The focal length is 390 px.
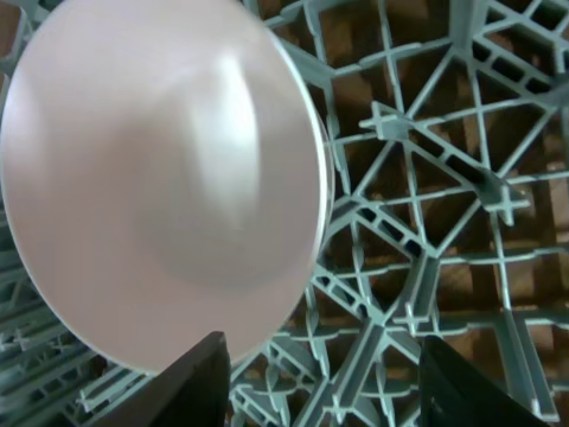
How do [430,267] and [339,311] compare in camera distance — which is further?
[339,311]

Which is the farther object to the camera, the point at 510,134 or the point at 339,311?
the point at 339,311

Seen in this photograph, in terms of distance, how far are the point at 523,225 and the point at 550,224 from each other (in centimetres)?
1.3

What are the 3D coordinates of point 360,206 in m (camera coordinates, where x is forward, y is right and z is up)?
(0.216, 0.044, 0.004)

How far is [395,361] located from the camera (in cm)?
22.4

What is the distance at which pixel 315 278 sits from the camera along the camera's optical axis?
0.771ft

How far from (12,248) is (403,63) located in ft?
1.051

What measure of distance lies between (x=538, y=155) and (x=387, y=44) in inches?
3.77

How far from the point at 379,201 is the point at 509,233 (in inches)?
2.75

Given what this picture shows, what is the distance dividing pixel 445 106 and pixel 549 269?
0.102 m

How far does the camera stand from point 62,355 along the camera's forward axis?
0.342m

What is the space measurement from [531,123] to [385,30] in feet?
0.287

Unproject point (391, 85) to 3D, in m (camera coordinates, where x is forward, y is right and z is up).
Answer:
(0.202, 0.058, 0.069)

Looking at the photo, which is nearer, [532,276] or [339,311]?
[532,276]

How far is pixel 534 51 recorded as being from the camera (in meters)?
0.173

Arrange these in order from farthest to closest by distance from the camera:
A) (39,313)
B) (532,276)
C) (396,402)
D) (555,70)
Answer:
(39,313) > (396,402) > (532,276) > (555,70)

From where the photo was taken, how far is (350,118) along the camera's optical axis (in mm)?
214

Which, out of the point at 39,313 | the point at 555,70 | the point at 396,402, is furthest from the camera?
the point at 39,313

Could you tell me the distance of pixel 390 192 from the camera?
0.212m

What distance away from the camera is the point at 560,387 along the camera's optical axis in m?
0.189

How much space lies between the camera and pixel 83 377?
34.0cm

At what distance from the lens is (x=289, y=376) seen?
254 millimetres

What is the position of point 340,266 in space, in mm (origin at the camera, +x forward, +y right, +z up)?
(230, 34, -32)
